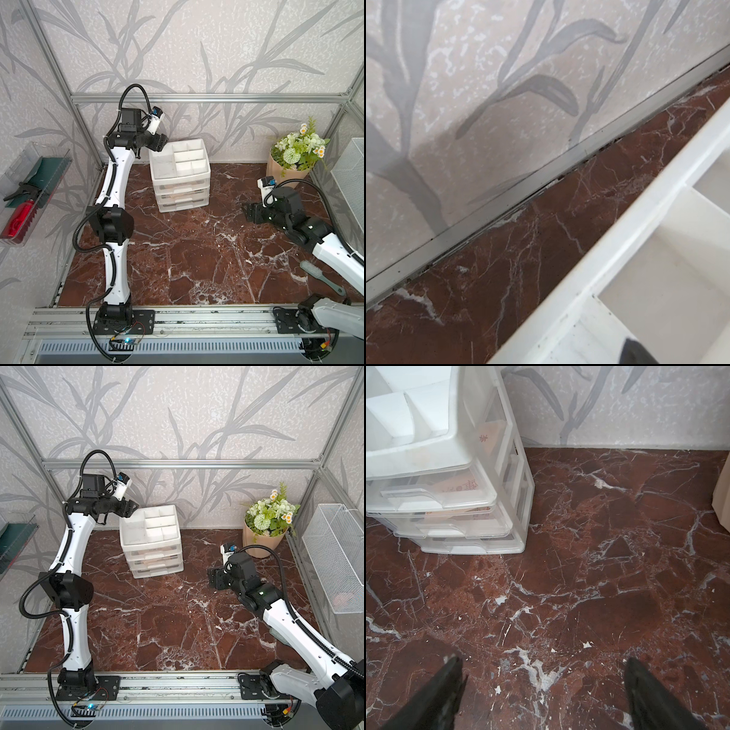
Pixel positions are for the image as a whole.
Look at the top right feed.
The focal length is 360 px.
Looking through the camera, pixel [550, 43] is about 13.2 in away.
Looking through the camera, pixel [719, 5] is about 19.4 in away.
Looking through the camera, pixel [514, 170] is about 18.1 in away.
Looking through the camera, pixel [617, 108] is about 20.1 in away.
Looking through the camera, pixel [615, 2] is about 14.0 in away.
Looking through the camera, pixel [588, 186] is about 18.2 in away.
